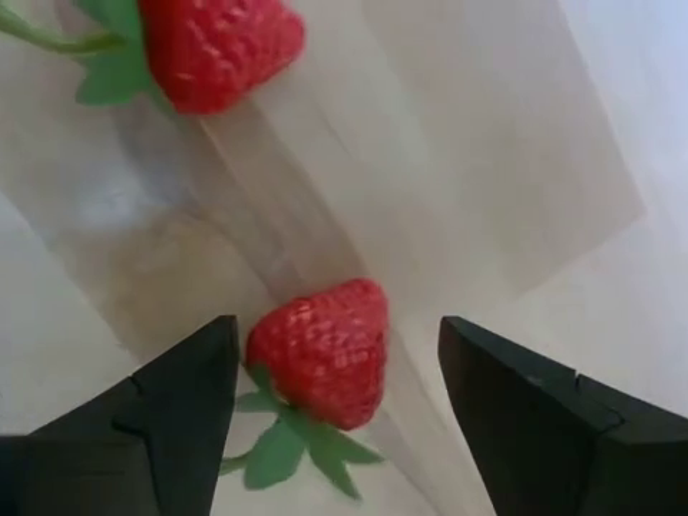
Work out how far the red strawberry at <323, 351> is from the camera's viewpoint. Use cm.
10.0 cm

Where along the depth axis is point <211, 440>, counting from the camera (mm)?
81 mm

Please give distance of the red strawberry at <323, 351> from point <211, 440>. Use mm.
29 mm

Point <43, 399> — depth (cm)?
10.8 cm

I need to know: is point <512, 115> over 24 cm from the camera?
Nope

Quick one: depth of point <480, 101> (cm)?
11.6 cm

